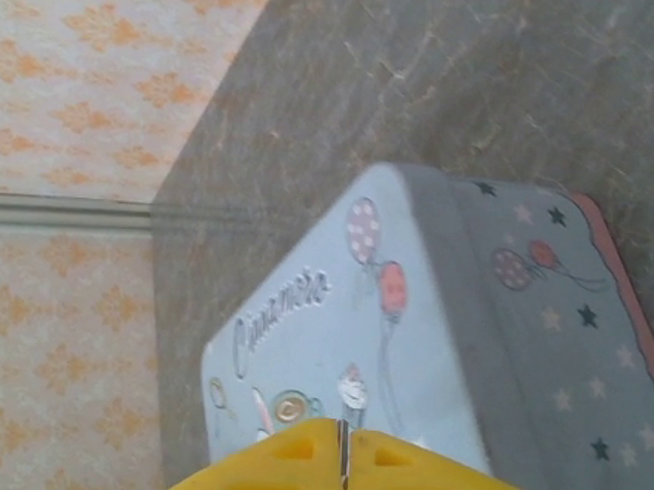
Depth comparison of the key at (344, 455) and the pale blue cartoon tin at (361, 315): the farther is the pale blue cartoon tin.
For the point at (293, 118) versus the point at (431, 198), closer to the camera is the point at (431, 198).
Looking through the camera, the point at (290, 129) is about 37.3 centimeters away.
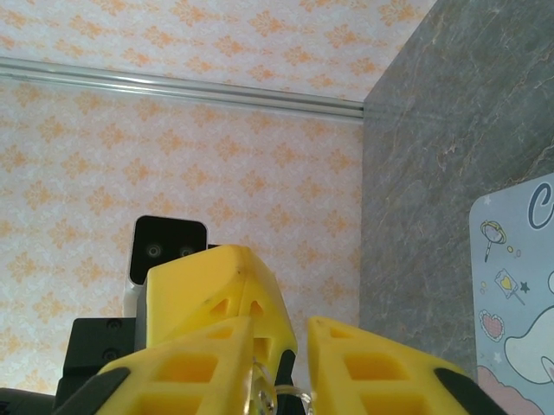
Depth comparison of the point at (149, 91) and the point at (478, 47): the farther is the point at (149, 91).
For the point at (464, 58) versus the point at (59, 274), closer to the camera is the point at (464, 58).
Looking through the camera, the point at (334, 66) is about 63.3 centimeters away.
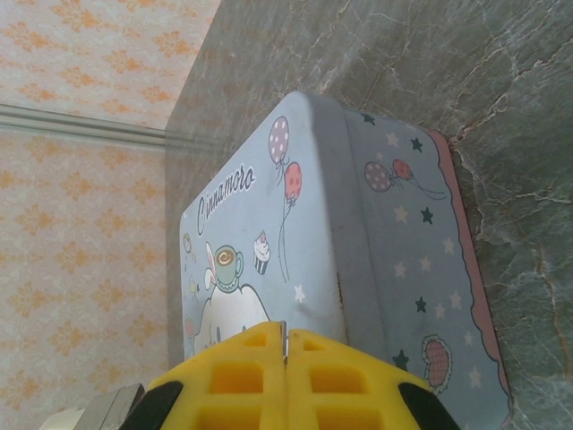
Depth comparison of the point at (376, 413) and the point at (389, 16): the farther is the point at (389, 16).
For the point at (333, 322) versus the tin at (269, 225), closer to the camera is the point at (333, 322).
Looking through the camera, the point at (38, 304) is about 60.4 centimeters away.
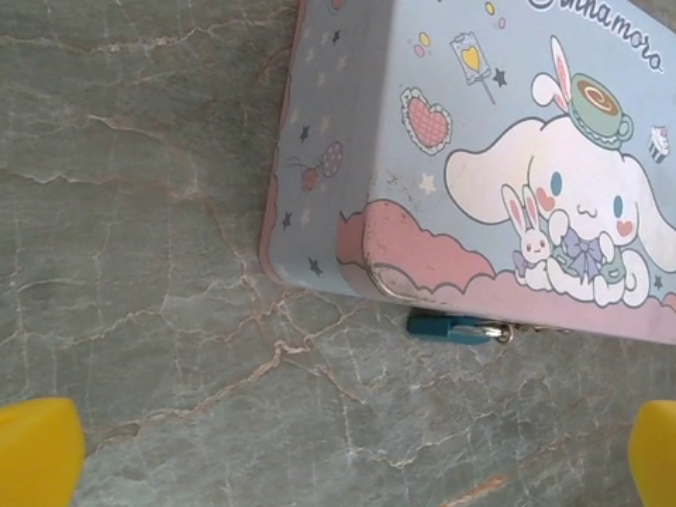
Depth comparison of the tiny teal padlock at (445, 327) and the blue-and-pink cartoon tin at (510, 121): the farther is the tiny teal padlock.
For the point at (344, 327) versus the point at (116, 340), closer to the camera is the point at (116, 340).
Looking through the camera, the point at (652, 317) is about 20.7 centimeters away.
